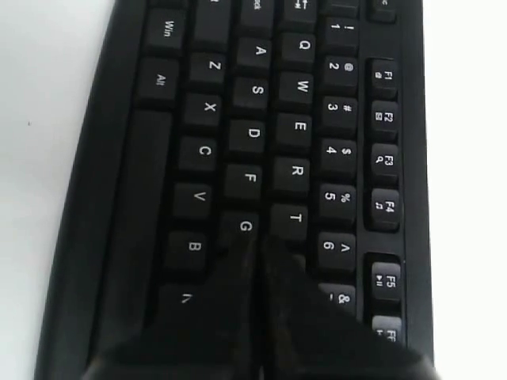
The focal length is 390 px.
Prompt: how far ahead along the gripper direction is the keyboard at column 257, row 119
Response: 5.7 cm

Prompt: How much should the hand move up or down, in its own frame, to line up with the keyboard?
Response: 3.9 cm up

